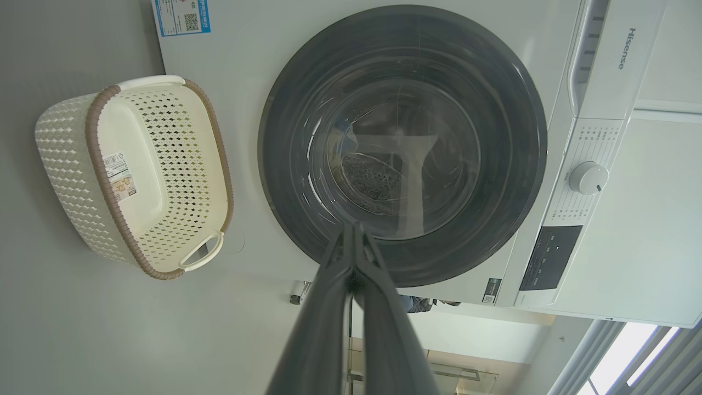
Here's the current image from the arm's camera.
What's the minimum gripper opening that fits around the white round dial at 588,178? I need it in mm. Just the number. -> 51
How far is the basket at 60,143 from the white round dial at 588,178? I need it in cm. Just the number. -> 68.8
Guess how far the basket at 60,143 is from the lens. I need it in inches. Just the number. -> 11.1
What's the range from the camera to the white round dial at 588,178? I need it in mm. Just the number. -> 392
